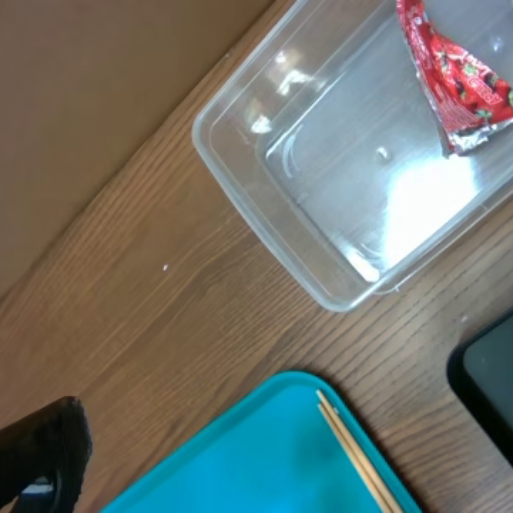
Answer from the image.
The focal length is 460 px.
Held up as a printed transparency and seen from its printed side, which side of the wooden chopstick at pixel (356, 455) would the red wrapper at pixel (476, 104) be on, left or right? right
Which way does the red wrapper at pixel (476, 104) slide in the picture if it's pulled toward the wooden chopstick at pixel (356, 455), right or left? left
